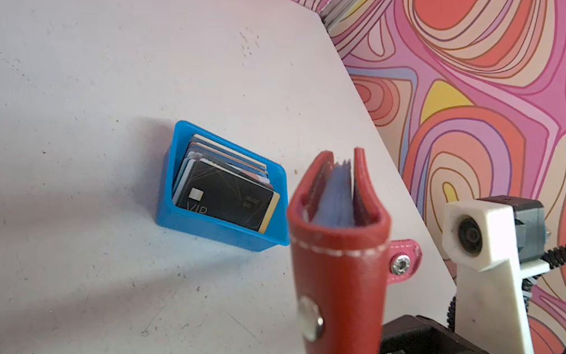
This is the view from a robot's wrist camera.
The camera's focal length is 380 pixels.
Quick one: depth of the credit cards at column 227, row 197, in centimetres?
approx. 36.3 cm
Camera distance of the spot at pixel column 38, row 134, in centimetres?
approx. 32.4 cm
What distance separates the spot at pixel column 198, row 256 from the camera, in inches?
approx. 14.2 in
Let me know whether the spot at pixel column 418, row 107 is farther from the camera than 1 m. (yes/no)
no
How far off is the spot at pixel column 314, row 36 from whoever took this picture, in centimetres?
approx. 78.2 cm
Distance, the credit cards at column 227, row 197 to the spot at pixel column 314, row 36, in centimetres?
approx. 52.5 cm
